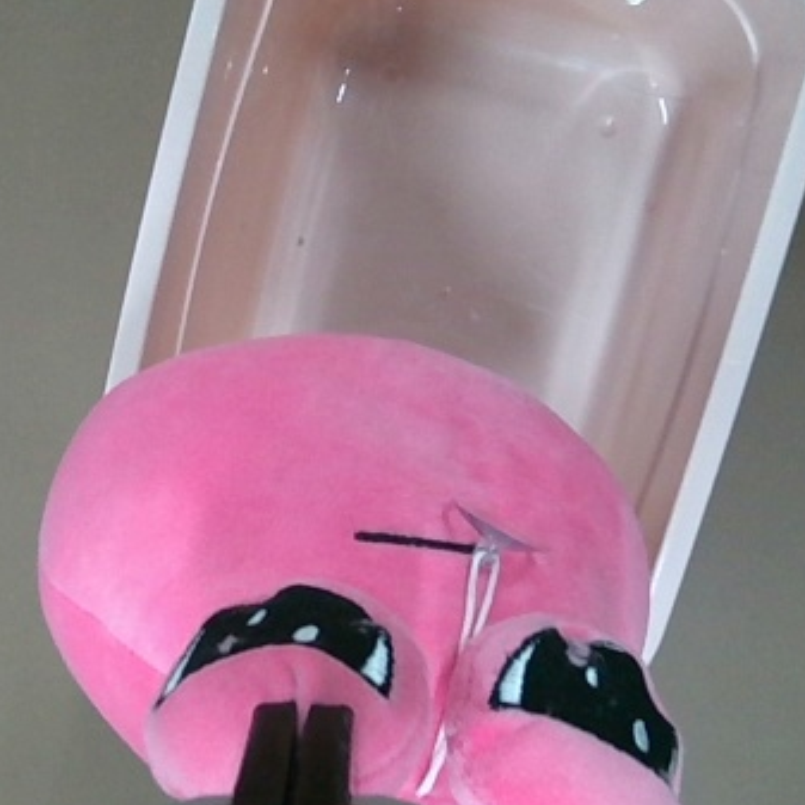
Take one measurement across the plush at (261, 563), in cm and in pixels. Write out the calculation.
Actual size: about 14.2 cm
Edge pixels: (43, 519), (642, 640)
Size in the image = sqrt((642 - 43)^2 + (640 - 519)^2) = 611 px
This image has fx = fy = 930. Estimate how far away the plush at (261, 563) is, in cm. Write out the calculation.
Depth = focal length * actual size / size in the image = 930 * 14.2 / 611 = 21.6 cm
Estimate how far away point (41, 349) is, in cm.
51.5
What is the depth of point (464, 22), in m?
0.46
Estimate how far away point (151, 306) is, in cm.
35.8
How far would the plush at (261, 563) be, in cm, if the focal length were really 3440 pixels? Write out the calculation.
Depth = focal length * actual size / size in the image = 3440 * 14.2 / 611 = 79.9 cm
